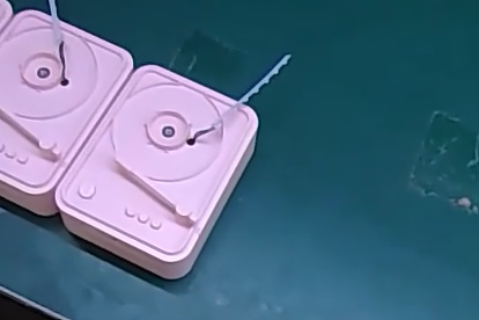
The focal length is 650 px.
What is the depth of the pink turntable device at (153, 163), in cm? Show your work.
Endpoints: (200, 84), (110, 252)
Actual size ≈ 13.1 cm
Size in pixels = sqrt((200 - 110)^2 + (252 - 84)^2) = 191 px
Distance = focal length * actual size / size in pixels = 650 * 13.1 / 191 = 44.6 cm
